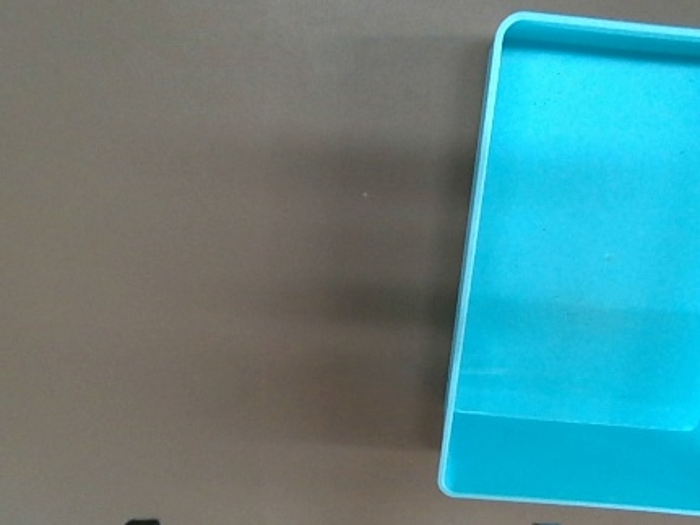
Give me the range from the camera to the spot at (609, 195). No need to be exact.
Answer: 459 mm
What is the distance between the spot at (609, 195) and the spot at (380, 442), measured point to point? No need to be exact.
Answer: 281 mm
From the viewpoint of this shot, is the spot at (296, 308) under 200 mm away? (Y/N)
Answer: N
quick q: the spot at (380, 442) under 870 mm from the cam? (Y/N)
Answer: Y
